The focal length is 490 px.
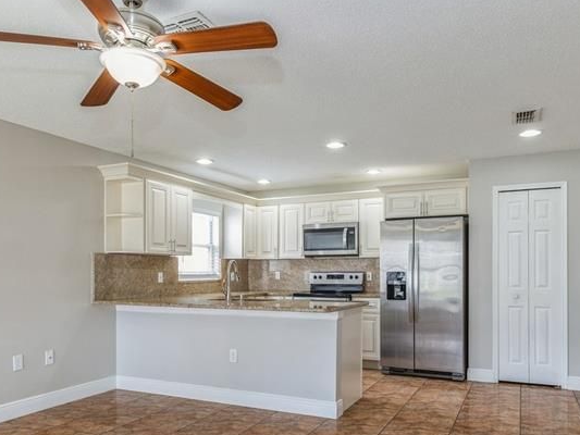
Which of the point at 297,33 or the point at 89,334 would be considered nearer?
the point at 297,33

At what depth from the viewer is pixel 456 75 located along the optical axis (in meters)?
3.16

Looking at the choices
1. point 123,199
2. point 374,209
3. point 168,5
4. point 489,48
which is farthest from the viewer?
point 374,209

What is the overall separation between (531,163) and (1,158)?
16.3 feet

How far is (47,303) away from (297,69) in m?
3.00

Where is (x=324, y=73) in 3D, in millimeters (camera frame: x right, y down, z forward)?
(210, -862, 3105)

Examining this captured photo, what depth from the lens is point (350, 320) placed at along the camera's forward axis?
4.29m

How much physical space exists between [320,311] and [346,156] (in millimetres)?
1938

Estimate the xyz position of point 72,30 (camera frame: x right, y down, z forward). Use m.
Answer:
(-1.11, -0.93, 2.58)

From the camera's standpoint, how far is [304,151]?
16.5ft

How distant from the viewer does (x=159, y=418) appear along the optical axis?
3832 mm

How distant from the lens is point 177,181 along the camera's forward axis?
17.3 feet

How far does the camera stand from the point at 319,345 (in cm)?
400

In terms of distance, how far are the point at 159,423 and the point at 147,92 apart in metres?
2.50

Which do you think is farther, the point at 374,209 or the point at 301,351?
the point at 374,209

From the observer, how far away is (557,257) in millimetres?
4939

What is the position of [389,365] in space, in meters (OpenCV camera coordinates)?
(1.16, 1.77, 5.58)

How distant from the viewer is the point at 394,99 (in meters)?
3.56

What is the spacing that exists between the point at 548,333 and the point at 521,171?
1.69 metres

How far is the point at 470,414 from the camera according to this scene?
393cm

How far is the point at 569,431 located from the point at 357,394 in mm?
1696

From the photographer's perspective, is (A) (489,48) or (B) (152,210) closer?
(A) (489,48)

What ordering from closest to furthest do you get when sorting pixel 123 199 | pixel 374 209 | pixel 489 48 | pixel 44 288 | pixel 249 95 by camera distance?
pixel 489 48 < pixel 249 95 < pixel 44 288 < pixel 123 199 < pixel 374 209
